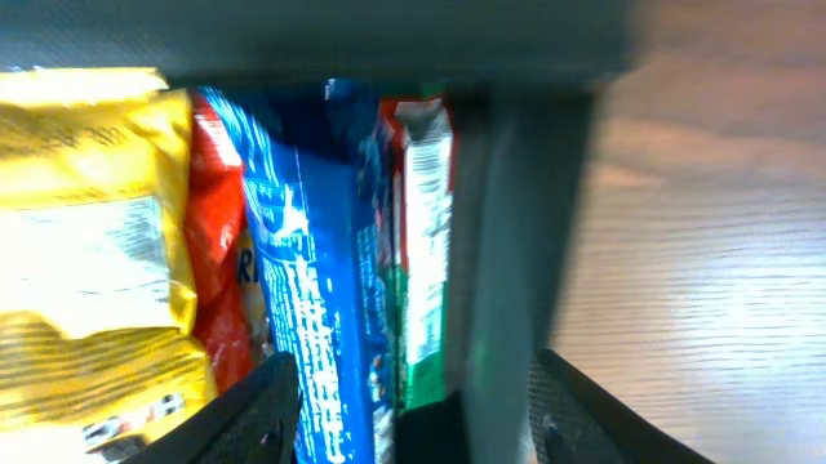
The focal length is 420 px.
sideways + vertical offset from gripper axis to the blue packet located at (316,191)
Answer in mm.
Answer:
left 26 millimeters, up 33 millimeters
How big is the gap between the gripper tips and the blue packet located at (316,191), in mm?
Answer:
~56 millimeters
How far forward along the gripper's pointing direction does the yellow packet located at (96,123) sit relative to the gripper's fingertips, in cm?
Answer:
~2.8 centimeters
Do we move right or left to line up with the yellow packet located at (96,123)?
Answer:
left
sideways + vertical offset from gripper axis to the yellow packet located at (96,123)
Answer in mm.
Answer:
left 75 millimeters, up 53 millimeters
